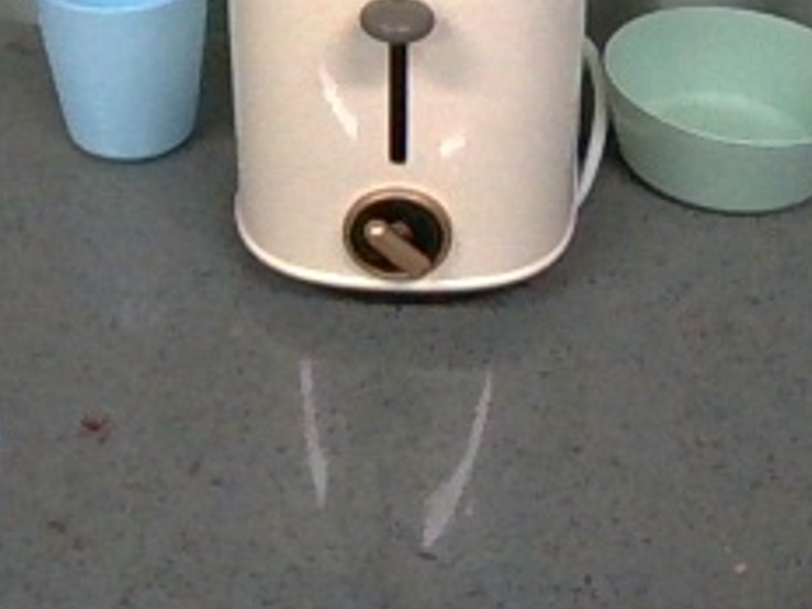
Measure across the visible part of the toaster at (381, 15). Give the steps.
Actual size ≈ 12.4 cm
Edges: (229, 21), (582, 8)
Size in pixels = √((582 - 229)² + (21 - 8)²) = 353 px
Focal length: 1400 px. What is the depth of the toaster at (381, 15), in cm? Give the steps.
Distance = focal length · actual size / size in pixels = 1400 · 12.4 / 353 = 49.2 cm
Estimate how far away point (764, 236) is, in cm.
59.9
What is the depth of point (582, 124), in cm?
63.6
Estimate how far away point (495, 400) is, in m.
0.51
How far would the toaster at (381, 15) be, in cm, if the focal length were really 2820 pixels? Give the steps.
Distance = focal length · actual size / size in pixels = 2820 · 12.4 / 353 = 99.1 cm
